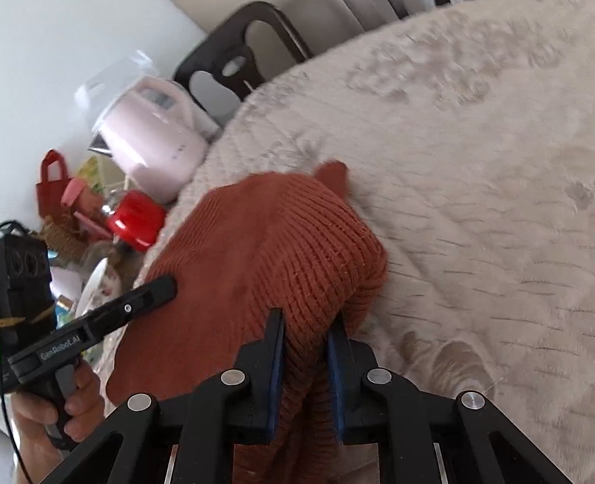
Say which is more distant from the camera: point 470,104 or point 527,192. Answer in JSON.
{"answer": "point 470,104"}
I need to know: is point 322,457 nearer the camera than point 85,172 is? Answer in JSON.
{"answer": true}
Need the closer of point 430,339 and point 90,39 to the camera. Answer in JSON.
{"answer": "point 430,339"}
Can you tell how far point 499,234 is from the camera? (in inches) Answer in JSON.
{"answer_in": 4.4}
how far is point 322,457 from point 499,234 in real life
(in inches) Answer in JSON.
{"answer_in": 4.7}
